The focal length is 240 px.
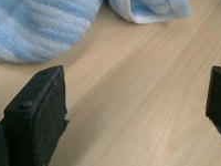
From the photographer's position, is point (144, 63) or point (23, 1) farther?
point (144, 63)

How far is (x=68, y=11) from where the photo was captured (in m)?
0.143

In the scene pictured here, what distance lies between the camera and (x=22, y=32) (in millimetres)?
146

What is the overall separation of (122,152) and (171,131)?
0.043m

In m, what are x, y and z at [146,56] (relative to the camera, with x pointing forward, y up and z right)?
(0.194, 0.021, 0.029)

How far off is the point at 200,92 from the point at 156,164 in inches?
2.99

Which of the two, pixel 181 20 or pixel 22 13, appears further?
pixel 181 20

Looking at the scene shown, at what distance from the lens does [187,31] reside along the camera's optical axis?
0.742 feet

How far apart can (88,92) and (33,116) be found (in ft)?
0.305

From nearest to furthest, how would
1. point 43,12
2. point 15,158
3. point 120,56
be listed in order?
point 15,158 → point 43,12 → point 120,56

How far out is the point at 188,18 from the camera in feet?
0.769

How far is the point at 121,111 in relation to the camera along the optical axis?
0.548 feet

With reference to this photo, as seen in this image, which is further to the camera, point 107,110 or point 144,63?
point 144,63

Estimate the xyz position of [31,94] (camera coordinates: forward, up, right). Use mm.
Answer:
(77, -4, -25)

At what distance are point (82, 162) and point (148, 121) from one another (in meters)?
0.055

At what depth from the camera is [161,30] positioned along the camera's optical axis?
21.3 centimetres

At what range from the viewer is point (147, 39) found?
0.202 m

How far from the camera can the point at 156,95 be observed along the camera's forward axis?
0.183m

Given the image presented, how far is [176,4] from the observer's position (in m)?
0.190

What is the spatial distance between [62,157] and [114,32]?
0.334 feet

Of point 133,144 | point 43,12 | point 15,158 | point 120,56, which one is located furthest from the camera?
point 120,56

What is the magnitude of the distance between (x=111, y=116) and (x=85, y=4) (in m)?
0.075

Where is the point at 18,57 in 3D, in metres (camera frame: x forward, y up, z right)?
(0.146, 0.015, -0.056)
